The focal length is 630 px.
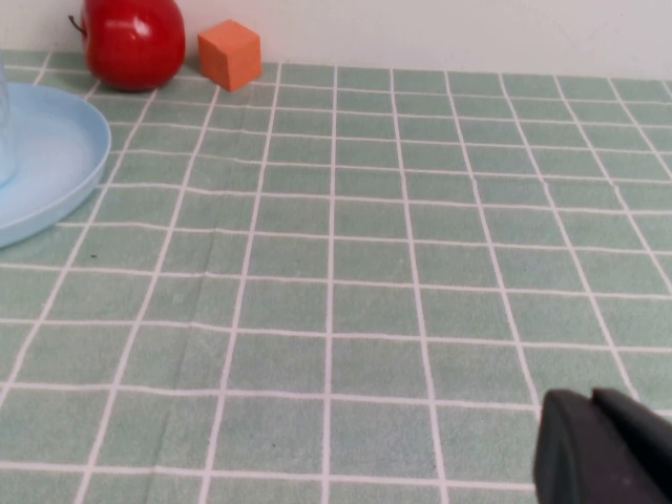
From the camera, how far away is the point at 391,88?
556 millimetres

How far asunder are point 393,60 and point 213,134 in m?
0.20

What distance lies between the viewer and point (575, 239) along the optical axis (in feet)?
1.34

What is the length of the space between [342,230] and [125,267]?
0.432ft

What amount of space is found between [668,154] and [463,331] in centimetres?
27.7

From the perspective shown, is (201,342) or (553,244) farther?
(553,244)

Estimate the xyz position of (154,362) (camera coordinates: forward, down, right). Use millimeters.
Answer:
(307, 50, -83)

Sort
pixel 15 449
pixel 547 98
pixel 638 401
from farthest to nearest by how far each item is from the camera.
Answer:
pixel 547 98
pixel 638 401
pixel 15 449

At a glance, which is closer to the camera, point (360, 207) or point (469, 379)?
point (469, 379)

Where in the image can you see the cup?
(5, 138)

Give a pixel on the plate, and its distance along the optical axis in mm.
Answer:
[47,158], 429 mm

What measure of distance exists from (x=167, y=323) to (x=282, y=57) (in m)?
0.33

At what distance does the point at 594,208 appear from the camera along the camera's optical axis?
0.43 metres

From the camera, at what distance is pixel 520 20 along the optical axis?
557 mm

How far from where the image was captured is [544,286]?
37.1cm

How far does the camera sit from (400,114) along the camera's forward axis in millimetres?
521

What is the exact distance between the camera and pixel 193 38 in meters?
0.56

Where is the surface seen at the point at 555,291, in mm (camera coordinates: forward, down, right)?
(367, 18, 131)

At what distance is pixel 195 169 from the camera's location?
1.442 ft
